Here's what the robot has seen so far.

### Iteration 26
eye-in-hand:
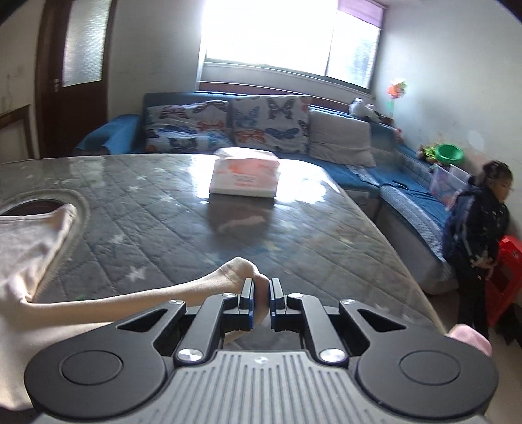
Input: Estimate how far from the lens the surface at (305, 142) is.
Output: About 1.81 meters
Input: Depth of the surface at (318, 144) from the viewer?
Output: About 1.83 meters
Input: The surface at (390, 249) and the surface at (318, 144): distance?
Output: About 1.66 meters
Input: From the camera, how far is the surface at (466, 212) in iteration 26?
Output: About 0.87 meters

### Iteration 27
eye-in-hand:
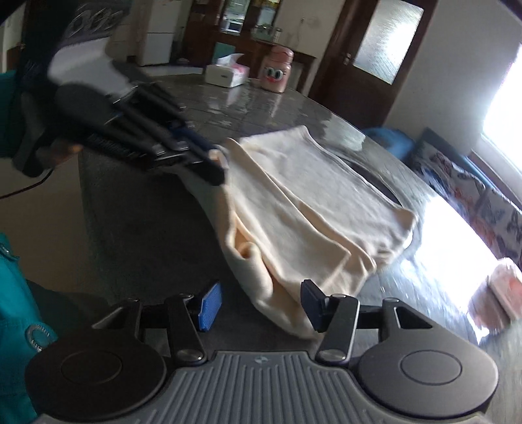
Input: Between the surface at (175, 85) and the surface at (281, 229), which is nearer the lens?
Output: The surface at (281, 229)
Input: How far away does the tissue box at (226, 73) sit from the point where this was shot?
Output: About 0.55 meters
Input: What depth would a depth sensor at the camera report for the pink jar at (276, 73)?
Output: About 0.63 meters
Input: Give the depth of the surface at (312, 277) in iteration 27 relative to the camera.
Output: About 0.20 meters
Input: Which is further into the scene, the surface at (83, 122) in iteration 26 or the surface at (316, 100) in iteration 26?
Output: The surface at (316, 100) in iteration 26
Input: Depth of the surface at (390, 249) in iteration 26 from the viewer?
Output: About 0.34 meters
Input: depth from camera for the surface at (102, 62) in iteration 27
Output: About 0.13 meters
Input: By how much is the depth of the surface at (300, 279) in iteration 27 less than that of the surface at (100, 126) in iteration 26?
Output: 1.51 meters
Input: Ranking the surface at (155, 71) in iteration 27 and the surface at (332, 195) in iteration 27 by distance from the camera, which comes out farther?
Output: The surface at (155, 71) in iteration 27
